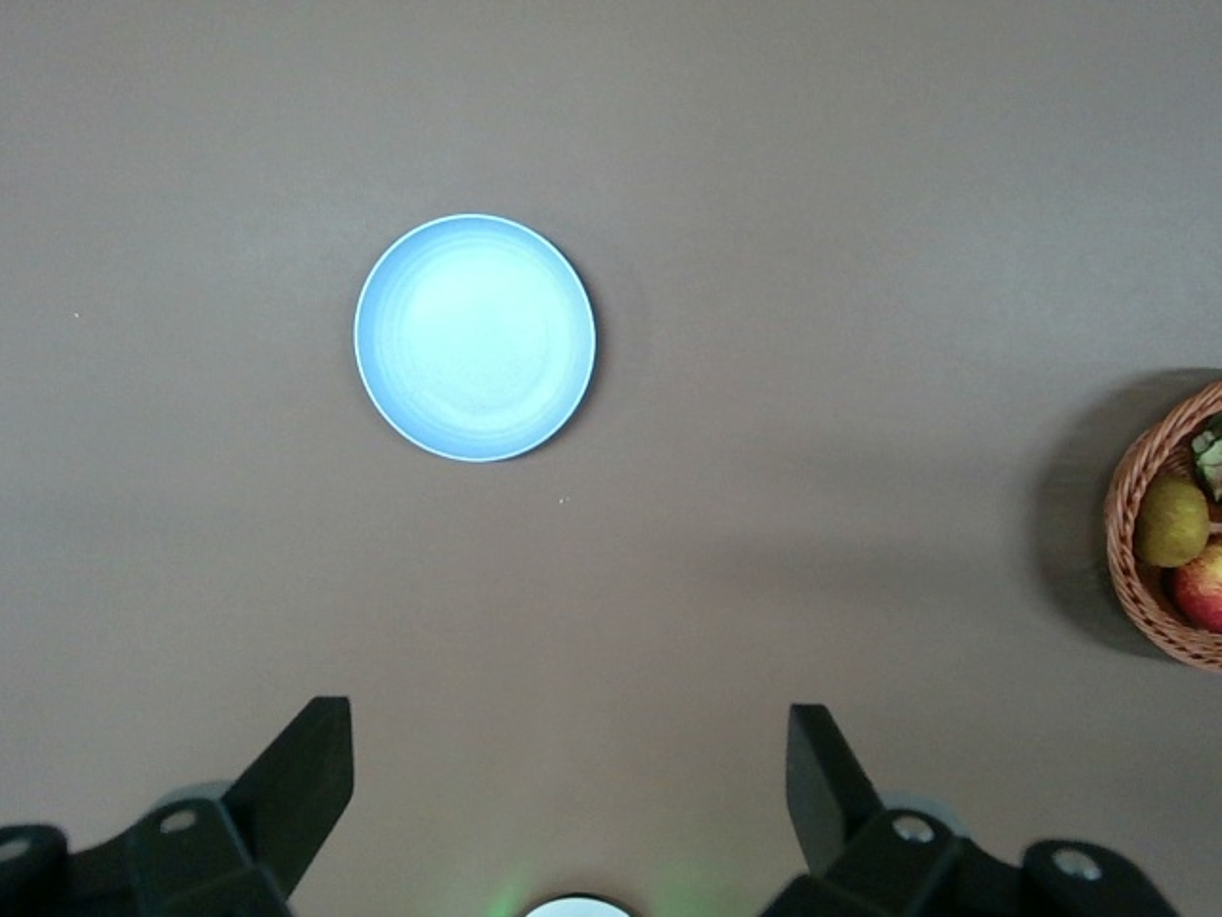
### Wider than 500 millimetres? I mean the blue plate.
no

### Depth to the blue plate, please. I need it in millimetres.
approximately 618 millimetres

